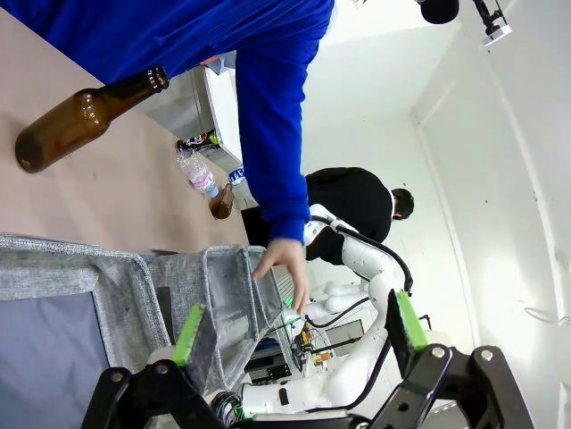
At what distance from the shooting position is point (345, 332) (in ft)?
8.77

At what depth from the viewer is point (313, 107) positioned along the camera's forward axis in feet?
9.87

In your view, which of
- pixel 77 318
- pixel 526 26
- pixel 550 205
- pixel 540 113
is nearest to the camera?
pixel 77 318

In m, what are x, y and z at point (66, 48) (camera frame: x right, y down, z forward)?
(-0.337, -0.261, 0.362)

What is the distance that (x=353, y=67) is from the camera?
2.37 meters

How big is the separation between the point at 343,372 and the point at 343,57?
7.101 ft

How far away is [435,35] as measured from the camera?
6.519 ft

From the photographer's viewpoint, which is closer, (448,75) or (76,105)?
(76,105)

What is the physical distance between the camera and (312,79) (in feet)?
8.15

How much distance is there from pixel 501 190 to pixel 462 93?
33.97 inches

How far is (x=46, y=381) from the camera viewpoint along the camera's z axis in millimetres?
225

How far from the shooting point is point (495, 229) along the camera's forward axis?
8.031 ft

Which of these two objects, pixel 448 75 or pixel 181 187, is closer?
pixel 181 187

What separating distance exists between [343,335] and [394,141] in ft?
7.50

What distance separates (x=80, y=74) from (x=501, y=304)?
135.45 inches

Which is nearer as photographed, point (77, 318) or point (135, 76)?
point (135, 76)

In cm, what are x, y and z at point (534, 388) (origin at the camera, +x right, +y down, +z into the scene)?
(232.0, 157.3, 205.0)

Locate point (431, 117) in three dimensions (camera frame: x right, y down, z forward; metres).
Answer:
(1.520, -1.064, 3.036)

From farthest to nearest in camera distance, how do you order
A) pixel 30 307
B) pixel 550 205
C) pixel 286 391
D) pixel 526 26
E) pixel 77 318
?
pixel 550 205, pixel 526 26, pixel 286 391, pixel 77 318, pixel 30 307

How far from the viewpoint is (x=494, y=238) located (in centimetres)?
250.0

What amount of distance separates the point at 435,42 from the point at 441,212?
2013mm

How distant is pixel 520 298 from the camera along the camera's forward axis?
2234 millimetres

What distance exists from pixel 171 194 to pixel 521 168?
226.3cm
